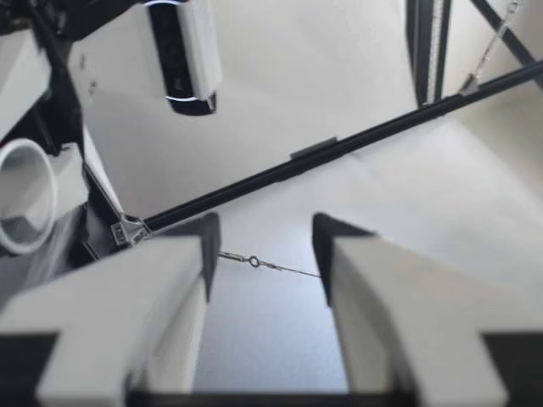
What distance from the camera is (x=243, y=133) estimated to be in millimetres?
798

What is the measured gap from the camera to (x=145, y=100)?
764mm

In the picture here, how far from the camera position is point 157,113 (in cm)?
77.1

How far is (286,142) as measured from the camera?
811mm

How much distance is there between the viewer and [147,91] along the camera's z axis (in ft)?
2.490

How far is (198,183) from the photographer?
80.3cm

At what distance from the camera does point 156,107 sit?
76.9 cm

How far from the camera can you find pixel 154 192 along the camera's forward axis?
2.614 feet

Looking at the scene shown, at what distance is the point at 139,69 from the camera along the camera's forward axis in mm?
747
